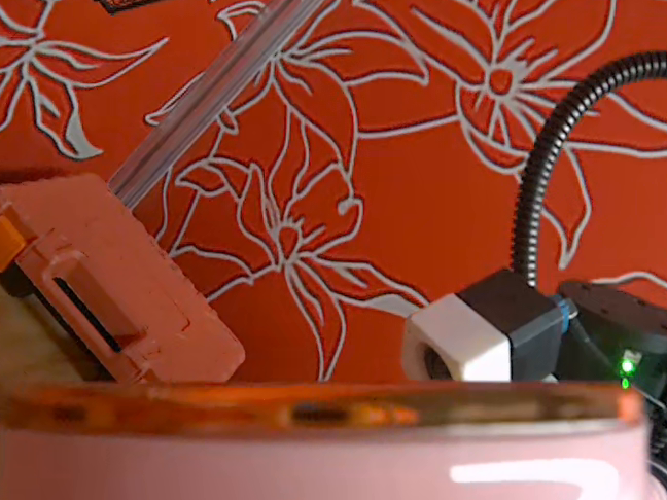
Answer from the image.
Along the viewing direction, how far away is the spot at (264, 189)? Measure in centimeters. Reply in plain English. The spot at (264, 189) is at a depth of 87.6 centimeters.
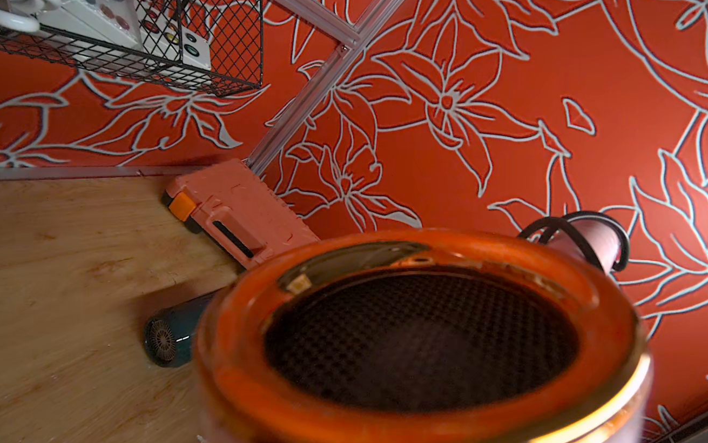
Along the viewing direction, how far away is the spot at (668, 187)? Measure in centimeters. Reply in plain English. The spot at (668, 187) is at a depth of 57.7 centimeters.
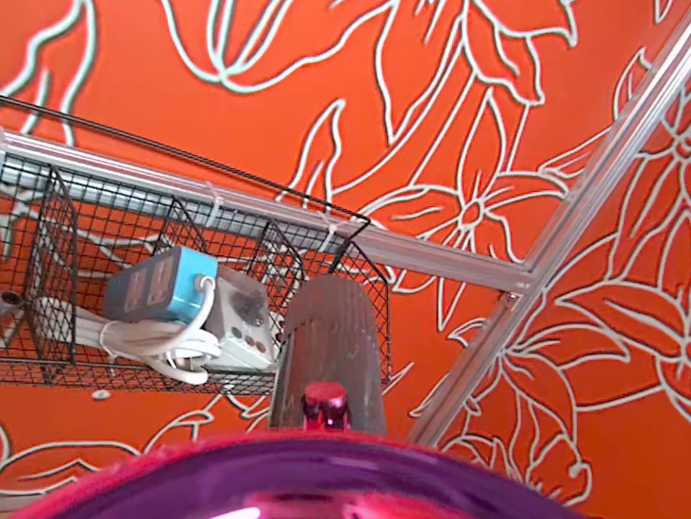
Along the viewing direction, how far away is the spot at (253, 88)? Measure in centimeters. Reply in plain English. The spot at (253, 88) is at a depth of 54.8 centimeters.
